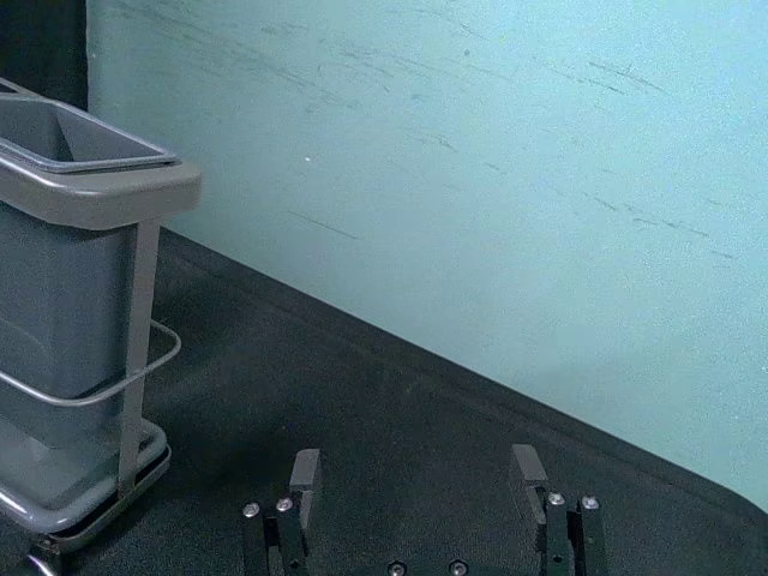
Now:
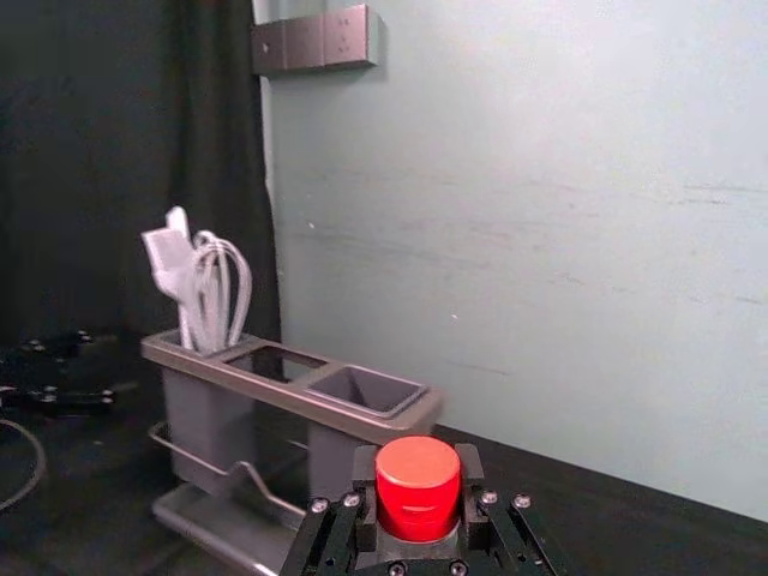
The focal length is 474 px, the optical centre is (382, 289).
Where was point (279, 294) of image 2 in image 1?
[87, 83]
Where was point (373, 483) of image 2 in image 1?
on the gripper
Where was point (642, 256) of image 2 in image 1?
[523, 132]
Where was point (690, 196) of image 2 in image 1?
[590, 74]
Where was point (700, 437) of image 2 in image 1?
[520, 329]
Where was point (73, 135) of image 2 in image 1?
out of view
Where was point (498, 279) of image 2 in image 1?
[365, 124]
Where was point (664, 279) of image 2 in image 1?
[536, 163]
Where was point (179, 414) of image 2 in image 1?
out of view
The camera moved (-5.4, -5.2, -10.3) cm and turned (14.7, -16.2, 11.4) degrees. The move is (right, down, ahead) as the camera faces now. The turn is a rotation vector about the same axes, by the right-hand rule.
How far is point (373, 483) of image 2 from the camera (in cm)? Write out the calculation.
Same point in image 1: it moves with the camera, so can't triangulate
Depth by eye ≈ 14.6 cm
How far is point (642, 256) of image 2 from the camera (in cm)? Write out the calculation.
Same point in image 1: (523, 132)
Lens distortion: small
Without the rotation = (523, 132) rotated by (-14.7, 16.2, -11.4) degrees = (646, 208)
Parallax in y = 208 - 256 = -48 px
Pixels from centre = 208 - 289 = -81 px
Depth = (focal length · move down - pixels from centre · move ahead) / parallax = (474 · (-5.2) - (-81) · (-10.3)) / (-48) = (-2464.8 - 834.3) / (-48) = -3299.1 / (-48) = 68.7 cm
